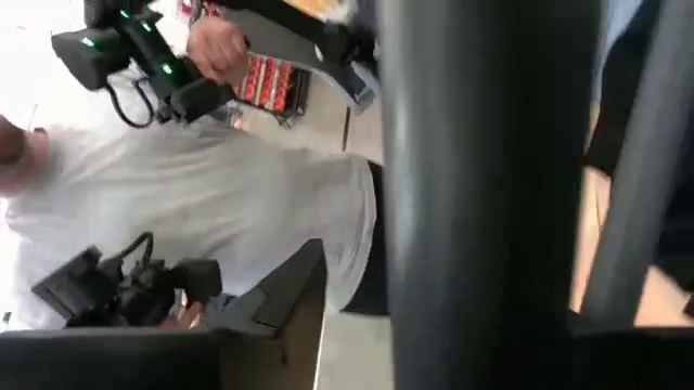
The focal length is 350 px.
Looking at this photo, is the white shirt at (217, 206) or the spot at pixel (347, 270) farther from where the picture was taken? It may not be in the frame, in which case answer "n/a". spot at pixel (347, 270)
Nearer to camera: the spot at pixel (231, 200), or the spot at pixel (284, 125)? spot at pixel (231, 200)
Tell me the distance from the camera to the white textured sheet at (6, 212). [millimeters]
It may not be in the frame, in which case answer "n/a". n/a
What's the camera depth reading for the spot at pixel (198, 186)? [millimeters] 559
